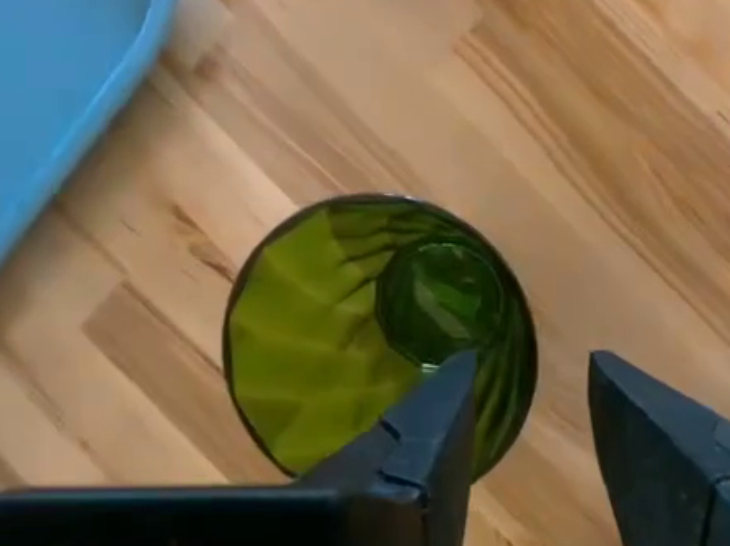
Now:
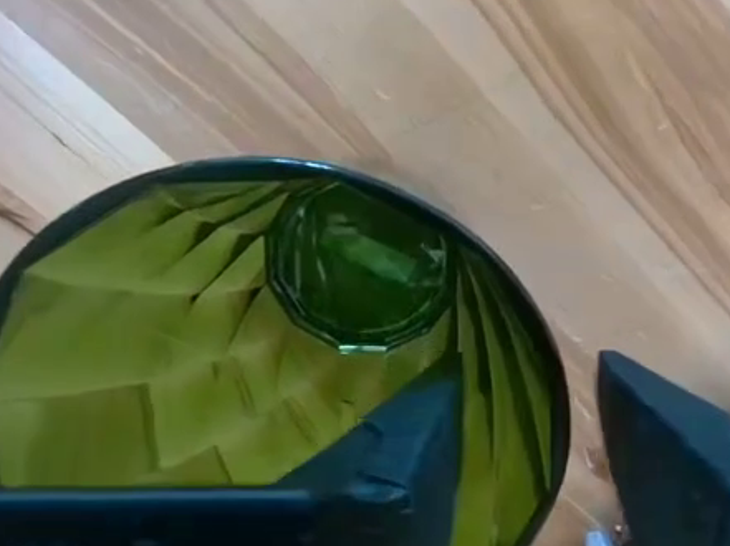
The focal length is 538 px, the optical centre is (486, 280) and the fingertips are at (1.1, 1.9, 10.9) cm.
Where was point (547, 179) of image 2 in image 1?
[579, 244]
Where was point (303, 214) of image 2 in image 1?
[404, 266]
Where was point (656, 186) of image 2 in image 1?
[666, 248]
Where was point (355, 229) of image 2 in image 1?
[439, 275]
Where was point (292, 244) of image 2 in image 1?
[395, 287]
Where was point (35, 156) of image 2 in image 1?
[243, 232]
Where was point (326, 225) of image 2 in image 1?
[420, 273]
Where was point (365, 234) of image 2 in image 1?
[446, 279]
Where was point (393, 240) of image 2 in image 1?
[465, 284]
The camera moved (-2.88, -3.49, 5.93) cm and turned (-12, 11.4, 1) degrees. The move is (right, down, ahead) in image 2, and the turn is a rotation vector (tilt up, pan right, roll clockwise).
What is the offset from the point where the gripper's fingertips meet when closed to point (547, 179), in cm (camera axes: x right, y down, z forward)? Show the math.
In image 1: (579, 244)
Lens distortion: small
Corrected for the turn = (579, 244) rotated by (12, -11.4, -1) degrees = (470, 128)
Parallax in x = 470 − 547 = -77 px
Pixels from centre = 470 − 486 = -16 px
Depth = (focal length × move right − pixels from centre × move ahead) ÷ parallax = (538 × (-2.88) − (-16) × 5.93) ÷ (-77) = (-1549.44 − (-94.88)) ÷ (-77) = -1454.56 ÷ (-77) = 18.9 cm
Right of the camera = (x − centre x) × depth ÷ focal length = (547 − 486) × 18.9 ÷ 538 = 2.1 cm
Down from the camera = (y − centre y) × depth ÷ focal length = (179 − 280) × 18.9 ÷ 538 = -3.5 cm
From the fingertips = (right, down, depth) − fingertips = (2.1, -3.5, 18.9) − (1.1, 1.9, 10.9) = (1.0, -5.4, 8.0) cm
Would the fingertips close on that exact spot? no
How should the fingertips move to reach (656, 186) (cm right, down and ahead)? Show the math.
In image 1: (666, 248)
Lens distortion: small
Corrected for the turn = (666, 248) rotated by (12, -11.4, -1) degrees = (555, 133)
Parallax in x = 555 − 656 = -101 px
Pixels from centre = 555 − 486 = 69 px
Depth = (focal length × move right − pixels from centre × move ahead) ÷ parallax = (538 × (-2.88) − 69 × 5.93) ÷ (-101) = (-1549.44 − 409.17) ÷ (-101) = -1958.61 ÷ (-101) = 19.4 cm
Right of the camera = (x − centre x) × depth ÷ focal length = (656 − 486) × 19.4 ÷ 538 = 6.1 cm
Down from the camera = (y − centre y) × depth ÷ focal length = (186 − 280) × 19.4 ÷ 538 = -3.4 cm
From the fingertips = (right, down, depth) − fingertips = (6.1, -3.4, 19.4) − (1.1, 1.9, 10.9) = (5.0, -5.3, 8.5) cm
Would the fingertips close on that exact spot? no
